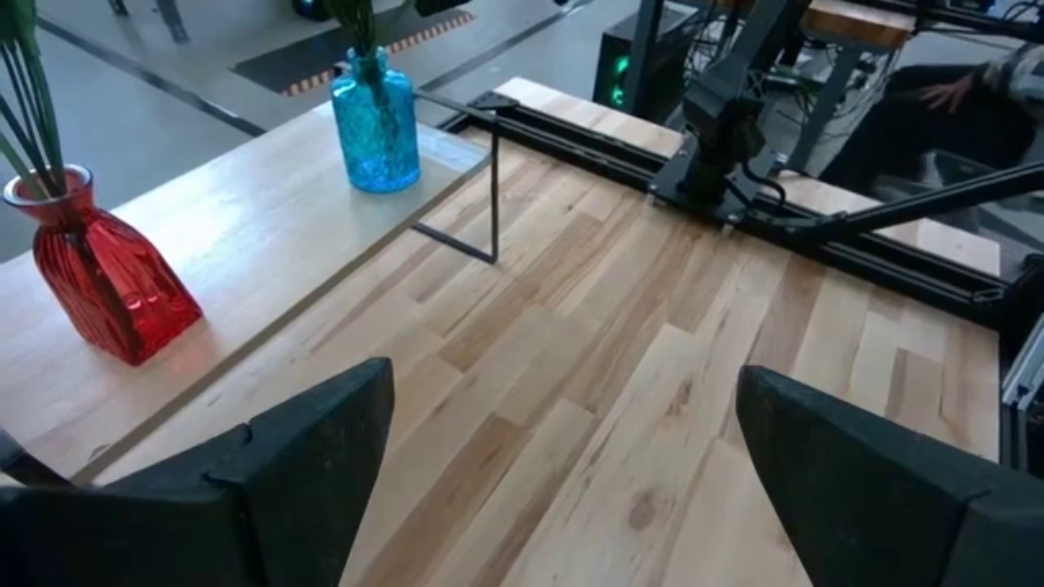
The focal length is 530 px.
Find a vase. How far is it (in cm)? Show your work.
Location: (128, 304)
Edge pixels: (49, 199), (160, 348)
Size in the image = sqrt((160 - 49)^2 + (348 - 199)^2) = 186 px
Physical size: about 10.2 cm
Distance = focal length * physical size / size in the image = 530 * 10.2 / 186 = 29.1 cm
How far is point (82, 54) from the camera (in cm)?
276.3
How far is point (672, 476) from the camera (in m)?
0.448
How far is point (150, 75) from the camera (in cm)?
266.0
